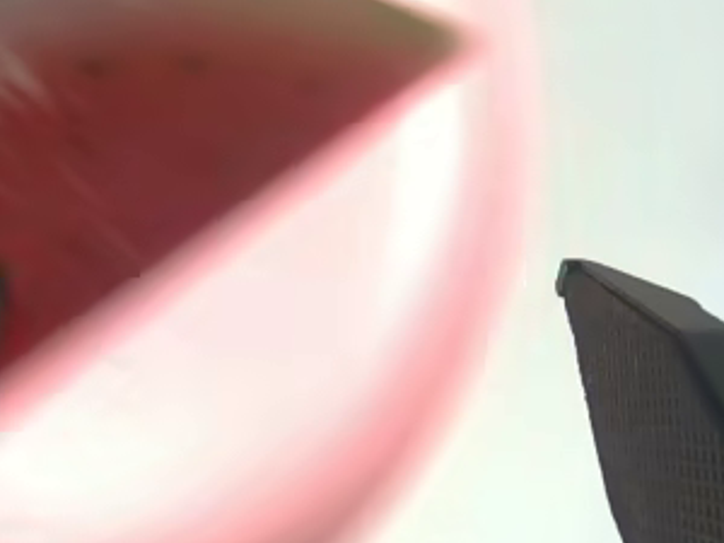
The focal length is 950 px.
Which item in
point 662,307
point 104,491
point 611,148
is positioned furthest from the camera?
point 611,148

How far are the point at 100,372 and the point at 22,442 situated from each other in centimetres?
2.0

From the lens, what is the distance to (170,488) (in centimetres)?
20.2

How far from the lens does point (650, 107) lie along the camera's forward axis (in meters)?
0.29

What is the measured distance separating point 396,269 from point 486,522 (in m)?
0.10

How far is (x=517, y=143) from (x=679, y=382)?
0.15 metres

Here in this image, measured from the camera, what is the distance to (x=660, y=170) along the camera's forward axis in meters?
0.30

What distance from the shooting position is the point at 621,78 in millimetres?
273

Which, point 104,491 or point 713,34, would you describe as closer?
point 104,491

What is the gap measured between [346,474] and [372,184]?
7.0 centimetres

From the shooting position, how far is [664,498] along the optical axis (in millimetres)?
106

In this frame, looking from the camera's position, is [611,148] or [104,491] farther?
[611,148]

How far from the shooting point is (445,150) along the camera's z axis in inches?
8.98

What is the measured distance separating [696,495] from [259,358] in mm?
122

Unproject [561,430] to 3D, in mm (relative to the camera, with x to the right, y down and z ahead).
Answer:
(59, 48, 304)

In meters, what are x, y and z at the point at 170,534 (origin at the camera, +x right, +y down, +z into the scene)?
(-0.042, 0.057, 0.204)

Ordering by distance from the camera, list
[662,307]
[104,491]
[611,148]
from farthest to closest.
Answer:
[611,148]
[104,491]
[662,307]

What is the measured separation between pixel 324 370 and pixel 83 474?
0.203 ft

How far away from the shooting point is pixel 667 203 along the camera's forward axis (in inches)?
12.12

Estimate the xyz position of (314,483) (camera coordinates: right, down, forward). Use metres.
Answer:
(-0.012, 0.050, 0.227)

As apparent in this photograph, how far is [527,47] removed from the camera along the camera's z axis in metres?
0.24

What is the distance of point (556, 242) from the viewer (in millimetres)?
271

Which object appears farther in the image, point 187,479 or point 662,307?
point 187,479
